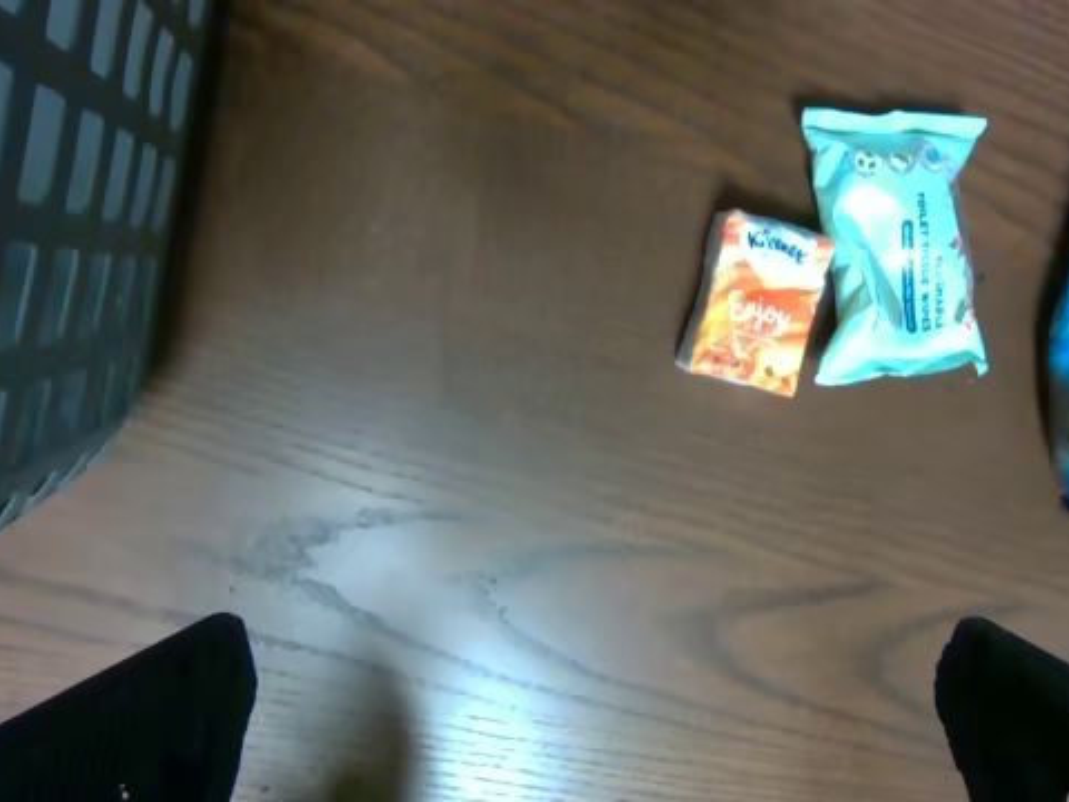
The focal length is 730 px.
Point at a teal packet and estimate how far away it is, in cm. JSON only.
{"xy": [889, 157], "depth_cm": 31.0}
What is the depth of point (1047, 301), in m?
0.370
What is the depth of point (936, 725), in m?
0.391
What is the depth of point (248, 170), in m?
0.302
